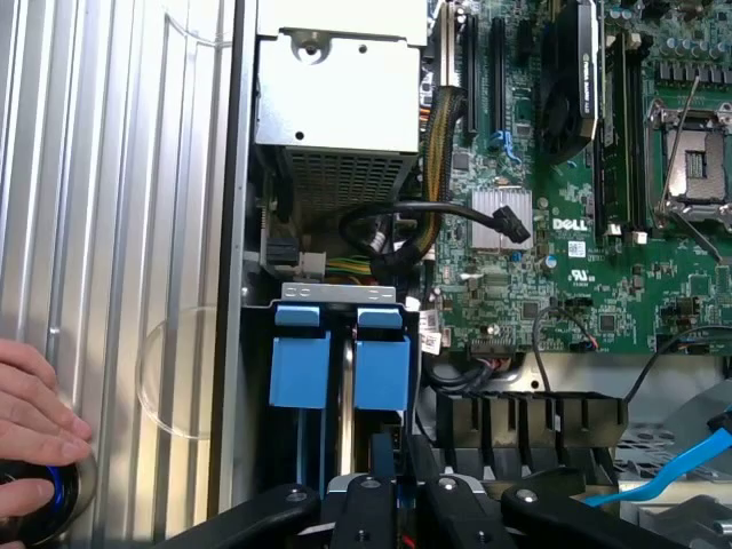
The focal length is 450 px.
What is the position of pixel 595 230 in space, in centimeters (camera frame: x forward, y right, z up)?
(32.9, 17.0, 3.6)

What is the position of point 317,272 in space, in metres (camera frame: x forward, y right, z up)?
(0.229, -0.024, 0.004)

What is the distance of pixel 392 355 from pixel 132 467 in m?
0.25

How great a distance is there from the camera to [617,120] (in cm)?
31.4

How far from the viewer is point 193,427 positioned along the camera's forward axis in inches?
12.60

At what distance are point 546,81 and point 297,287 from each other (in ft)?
0.82

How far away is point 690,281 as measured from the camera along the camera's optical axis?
0.33 m

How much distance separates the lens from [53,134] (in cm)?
33.1

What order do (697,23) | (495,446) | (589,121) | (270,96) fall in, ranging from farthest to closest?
(697,23)
(589,121)
(495,446)
(270,96)

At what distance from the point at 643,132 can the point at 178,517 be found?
439 mm

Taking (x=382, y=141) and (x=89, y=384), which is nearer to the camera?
(x=382, y=141)

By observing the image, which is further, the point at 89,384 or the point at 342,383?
the point at 89,384

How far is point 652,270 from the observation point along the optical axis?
33.2cm

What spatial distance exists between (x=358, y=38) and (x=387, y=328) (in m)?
0.11

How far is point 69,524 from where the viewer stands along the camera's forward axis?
0.963 feet

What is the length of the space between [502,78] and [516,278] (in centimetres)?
14.8

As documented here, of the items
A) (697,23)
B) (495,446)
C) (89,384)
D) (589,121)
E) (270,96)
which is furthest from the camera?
(697,23)

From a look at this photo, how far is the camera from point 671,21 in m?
0.35

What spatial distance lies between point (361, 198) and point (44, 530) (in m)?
0.29

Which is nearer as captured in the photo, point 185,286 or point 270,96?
point 270,96

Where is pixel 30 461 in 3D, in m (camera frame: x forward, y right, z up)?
(0.254, -0.191, -0.104)

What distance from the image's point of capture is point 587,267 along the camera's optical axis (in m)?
0.33

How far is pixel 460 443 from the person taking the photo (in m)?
0.23
